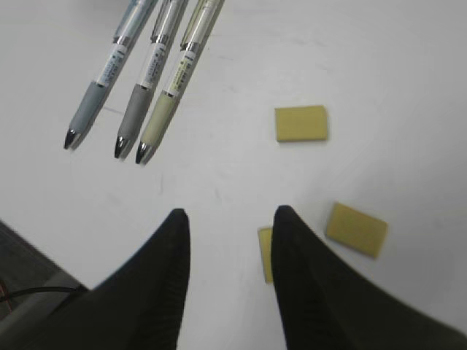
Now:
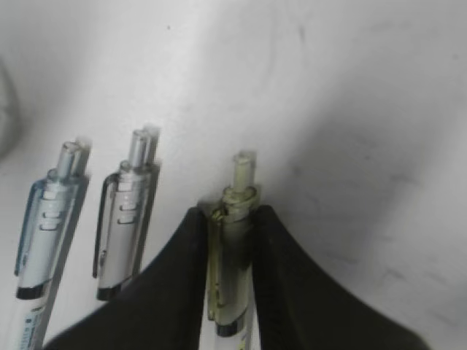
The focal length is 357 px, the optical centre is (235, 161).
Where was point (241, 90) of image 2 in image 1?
out of view
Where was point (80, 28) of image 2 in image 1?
out of view
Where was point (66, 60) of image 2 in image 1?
out of view
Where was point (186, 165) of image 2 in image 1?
out of view
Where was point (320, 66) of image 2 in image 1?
out of view
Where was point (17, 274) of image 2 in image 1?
[113, 32]
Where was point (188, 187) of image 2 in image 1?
out of view
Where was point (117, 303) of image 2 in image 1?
on the gripper
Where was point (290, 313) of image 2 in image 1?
on the gripper
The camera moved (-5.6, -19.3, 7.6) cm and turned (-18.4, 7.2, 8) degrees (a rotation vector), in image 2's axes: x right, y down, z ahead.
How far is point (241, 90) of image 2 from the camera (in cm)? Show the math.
In image 1: out of view, so can't triangulate
Estimated depth ≈ 10.3 cm
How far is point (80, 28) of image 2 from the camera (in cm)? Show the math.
In image 1: out of view, so can't triangulate
Estimated depth ≈ 10.1 cm
